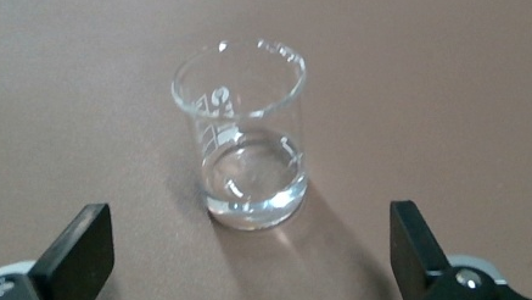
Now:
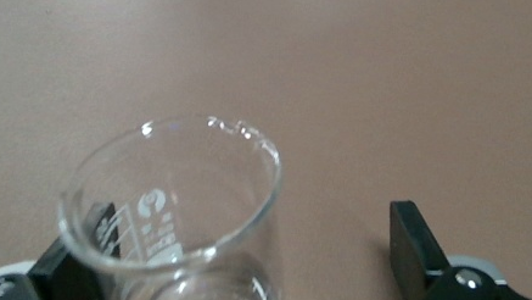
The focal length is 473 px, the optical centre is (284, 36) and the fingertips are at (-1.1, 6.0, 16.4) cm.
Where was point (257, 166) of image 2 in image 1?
[290, 74]
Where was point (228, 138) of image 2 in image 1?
[271, 55]
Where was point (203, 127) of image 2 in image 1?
[254, 47]
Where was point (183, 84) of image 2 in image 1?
[231, 21]
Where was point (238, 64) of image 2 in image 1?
[276, 4]
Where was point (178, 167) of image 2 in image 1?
[237, 73]
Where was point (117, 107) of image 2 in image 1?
[177, 40]
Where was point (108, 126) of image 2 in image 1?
[173, 53]
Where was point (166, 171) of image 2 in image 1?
[229, 75]
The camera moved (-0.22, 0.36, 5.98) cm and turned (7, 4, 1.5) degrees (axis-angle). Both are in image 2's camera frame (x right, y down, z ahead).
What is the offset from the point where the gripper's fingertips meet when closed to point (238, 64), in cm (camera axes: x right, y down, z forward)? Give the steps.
Match in image 1: (276, 4)
Lens distortion: small
Corrected for the turn = (276, 4) rotated by (-7, -4, -1.5) degrees = (243, 63)
Parallax in x = 243 - 238 = 5 px, too small to triangulate
Estimated depth ≈ 27.6 cm
Right of the camera = (x - centre x) * depth / focal length = (238 - 284) * 27.6 / 473 = -2.7 cm
Down from the camera = (y - centre y) * depth / focal length = (64 - 36) * 27.6 / 473 = 1.6 cm
Offset = (right, down, depth) - fingertips = (-2.7, 1.6, 27.6) - (-1.1, 6.0, 16.4) = (-1.6, -4.4, 11.2) cm
Between the fingers? no
